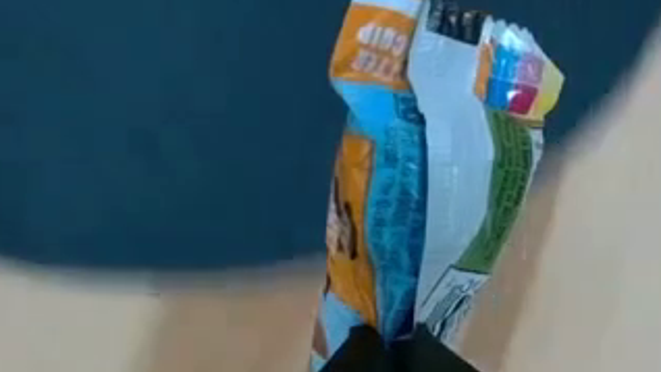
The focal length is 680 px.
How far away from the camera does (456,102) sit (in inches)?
4.02

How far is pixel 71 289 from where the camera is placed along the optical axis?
19.0 centimetres

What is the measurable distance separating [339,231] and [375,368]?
0.028 m

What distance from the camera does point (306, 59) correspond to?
19.6 cm

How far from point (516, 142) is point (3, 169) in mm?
145

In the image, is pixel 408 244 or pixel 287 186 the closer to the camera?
pixel 408 244

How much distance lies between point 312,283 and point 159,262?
44 mm

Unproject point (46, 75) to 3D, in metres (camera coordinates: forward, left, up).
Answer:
(0.189, 0.079, 0.030)

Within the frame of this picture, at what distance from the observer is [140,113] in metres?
0.191

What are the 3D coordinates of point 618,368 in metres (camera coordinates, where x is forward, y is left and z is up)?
(0.203, -0.089, -0.057)

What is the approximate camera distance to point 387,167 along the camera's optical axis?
10.1 cm

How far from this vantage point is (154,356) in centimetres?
19.2

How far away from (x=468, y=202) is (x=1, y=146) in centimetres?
14.1

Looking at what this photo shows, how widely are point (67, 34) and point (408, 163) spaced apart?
0.129m

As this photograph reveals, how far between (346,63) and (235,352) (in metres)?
0.116

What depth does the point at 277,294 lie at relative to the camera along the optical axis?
0.195 metres

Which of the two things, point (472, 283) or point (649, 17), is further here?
point (649, 17)

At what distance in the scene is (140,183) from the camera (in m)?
0.191

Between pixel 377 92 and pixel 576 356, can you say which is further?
pixel 576 356

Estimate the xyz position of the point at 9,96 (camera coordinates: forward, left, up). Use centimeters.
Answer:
(18.8, 8.9, 2.4)

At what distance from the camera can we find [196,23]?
19.3 cm
